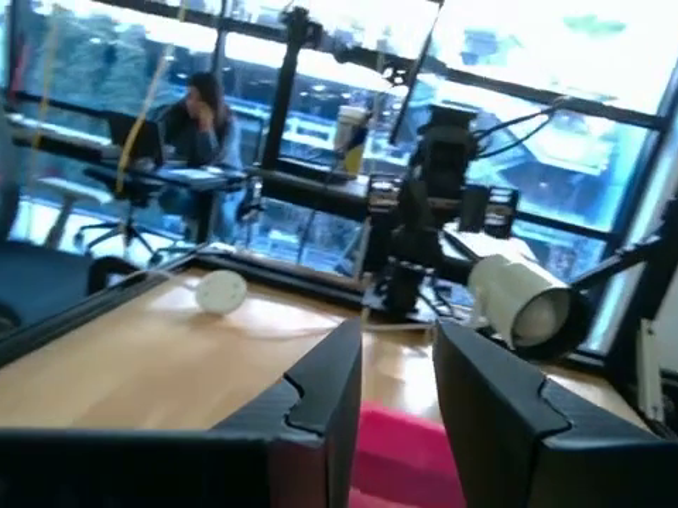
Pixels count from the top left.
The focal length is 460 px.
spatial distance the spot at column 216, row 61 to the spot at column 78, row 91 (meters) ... 0.98
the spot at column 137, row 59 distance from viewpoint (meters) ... 2.94
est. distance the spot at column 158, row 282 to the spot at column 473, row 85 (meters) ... 2.72
